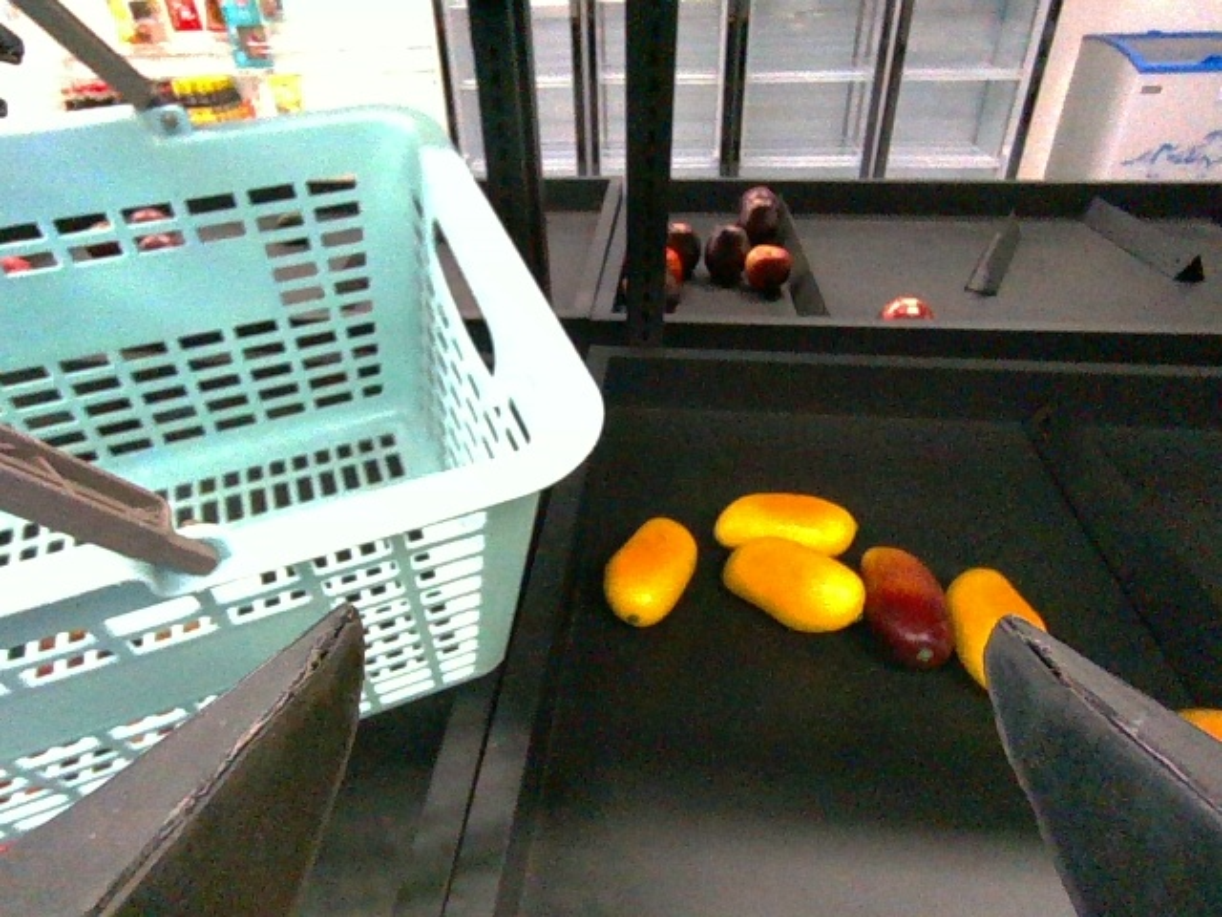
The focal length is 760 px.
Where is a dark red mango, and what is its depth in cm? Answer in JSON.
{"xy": [907, 606], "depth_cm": 59.0}
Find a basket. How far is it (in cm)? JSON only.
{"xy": [289, 383], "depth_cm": 46.1}
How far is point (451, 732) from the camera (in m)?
0.49
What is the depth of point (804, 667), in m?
0.59
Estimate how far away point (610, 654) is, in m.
0.60
